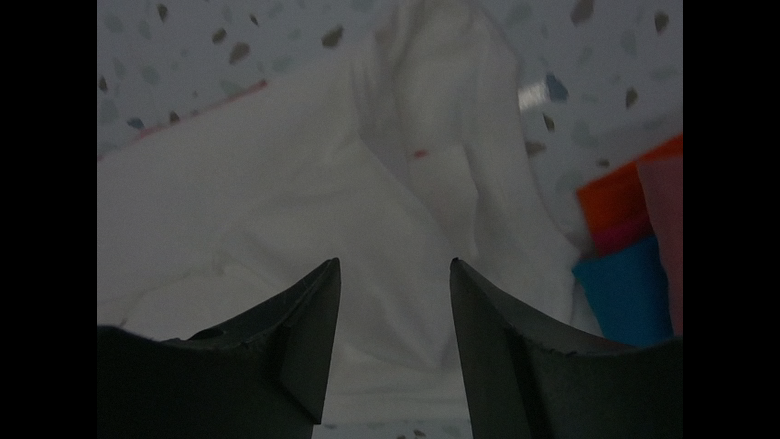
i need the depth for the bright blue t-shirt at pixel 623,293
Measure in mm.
212
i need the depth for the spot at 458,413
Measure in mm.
292
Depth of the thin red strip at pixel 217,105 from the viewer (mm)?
286
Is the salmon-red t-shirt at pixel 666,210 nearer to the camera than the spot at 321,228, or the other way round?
salmon-red t-shirt at pixel 666,210
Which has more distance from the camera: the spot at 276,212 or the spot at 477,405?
spot at 276,212
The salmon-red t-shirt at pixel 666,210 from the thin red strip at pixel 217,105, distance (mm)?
313
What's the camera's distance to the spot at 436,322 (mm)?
283
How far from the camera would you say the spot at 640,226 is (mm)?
222
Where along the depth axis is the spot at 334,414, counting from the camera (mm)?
310
